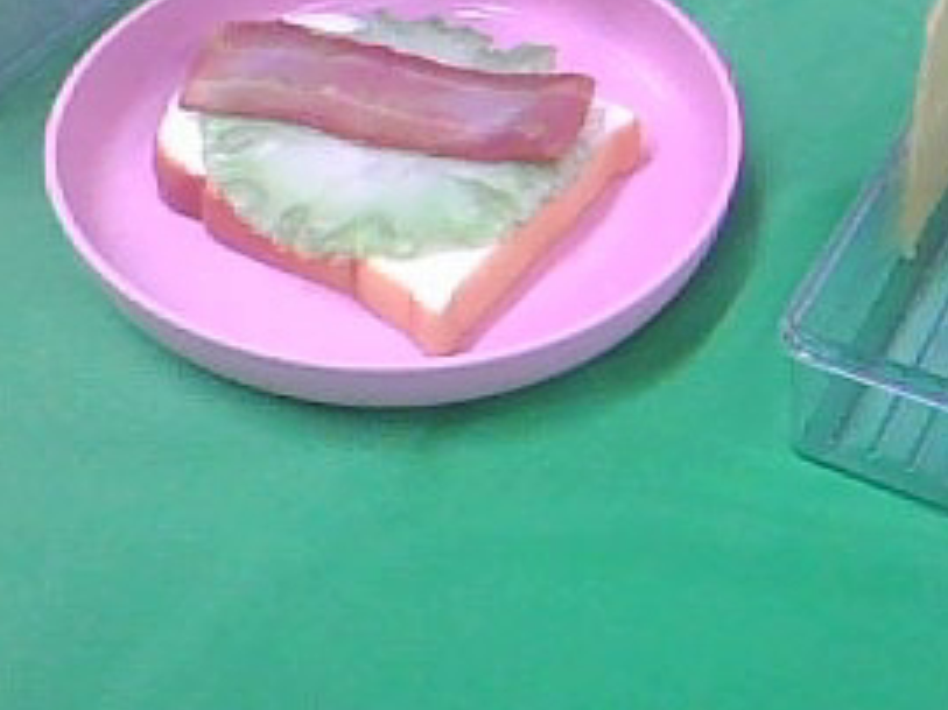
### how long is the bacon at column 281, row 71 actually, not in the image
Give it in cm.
~12 cm

